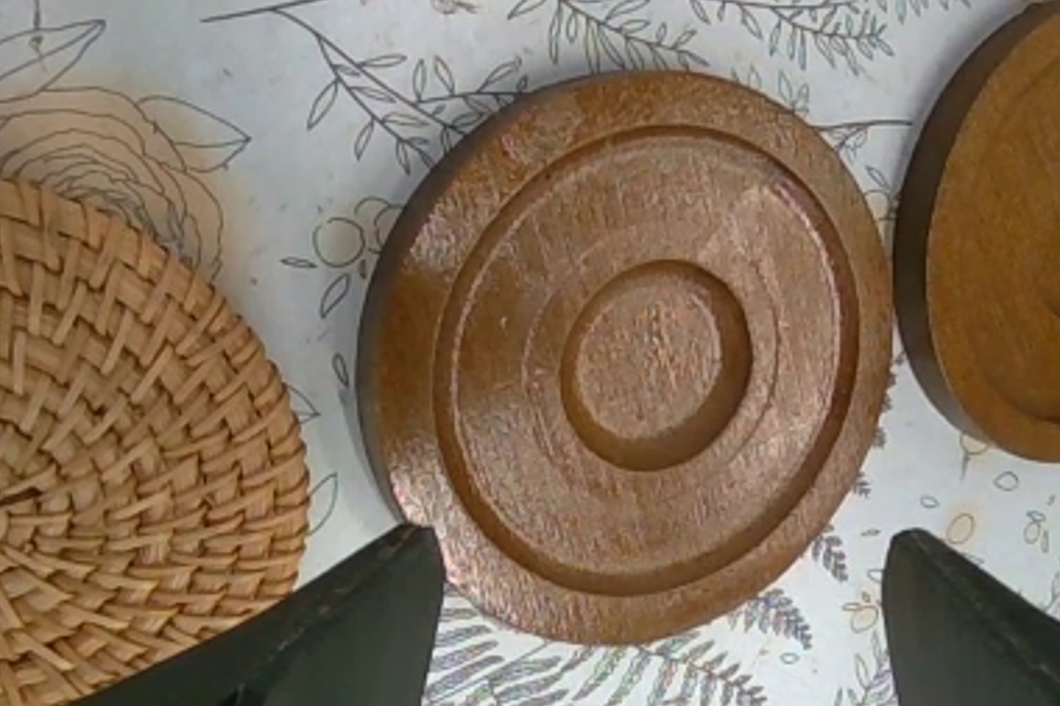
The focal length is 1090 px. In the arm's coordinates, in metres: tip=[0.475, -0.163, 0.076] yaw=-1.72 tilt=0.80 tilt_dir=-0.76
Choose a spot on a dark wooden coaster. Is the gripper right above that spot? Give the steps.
Dark wooden coaster: at (626, 364)
Going straight down, the gripper lands at: (509, 450)
Error right in the image: about 0.025 m
Error up in the image: about 0.013 m
Image right, in the arm's axes = (cos(yaw), sin(yaw)) = (cos(-1.72), sin(-1.72)) = (-0.149, -0.989)
Image up, in the arm's axes = (-sin(yaw), cos(yaw)) = (0.989, -0.149)
Move = error right * image right + error up * image up = 0.025 * (-0.149, -0.989) + 0.013 * (0.989, -0.149) = (0.009, -0.027) m
New position = tip + move = (0.475, -0.163) + (0.009, -0.027) = (0.484, -0.190) m
Length of the move = sqrt(0.009^2 + (-0.027)^2) = 0.028 m
Lined up (within 0.02 m)? 0.028 >= 0.02, so no
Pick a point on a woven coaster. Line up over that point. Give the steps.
Woven coaster: at (48, 456)
Going straight down, the gripper lands at: (509, 450)
Error right in the image: about -0.071 m
Error up in the image: about 0.009 m
Image right, in the arm's axes = (cos(yaw), sin(yaw)) = (cos(-1.72), sin(-1.72)) = (-0.149, -0.989)
Image up, in the arm's axes = (-sin(yaw), cos(yaw)) = (0.989, -0.149)
Move = error right * image right + error up * image up = -0.071 * (-0.149, -0.989) + 0.009 * (0.989, -0.149) = (0.019, 0.069) m
New position = tip + move = (0.475, -0.163) + (0.019, 0.069) = (0.494, -0.094) m
Length of the move = sqrt(0.019^2 + 0.069^2) = 0.072 m
Lined up before moving (within 0.02 m)? 0.072 >= 0.02, so no
